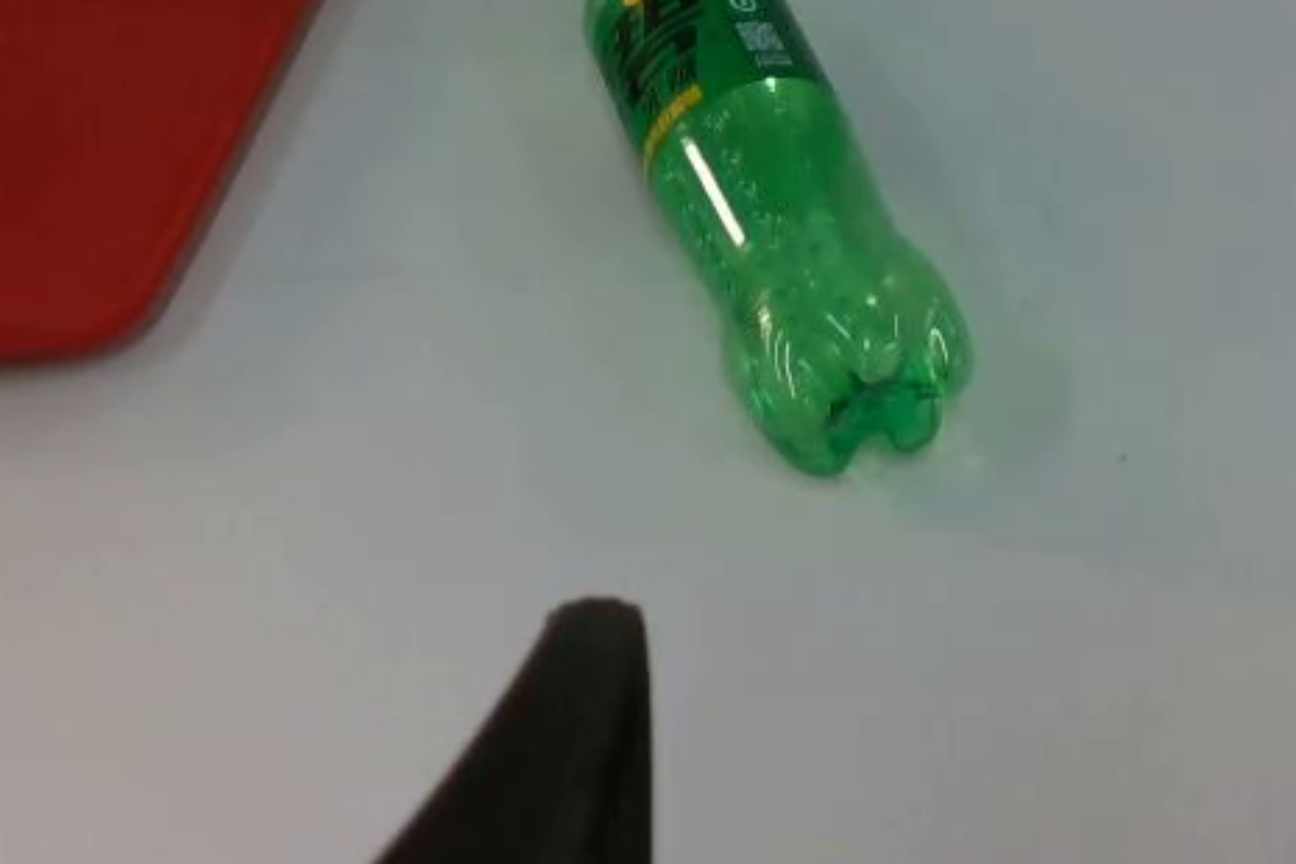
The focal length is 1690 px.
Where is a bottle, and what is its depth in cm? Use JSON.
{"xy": [845, 330], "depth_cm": 43.8}
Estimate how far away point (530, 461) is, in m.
0.46
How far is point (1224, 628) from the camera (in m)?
0.43
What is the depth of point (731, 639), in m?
0.42
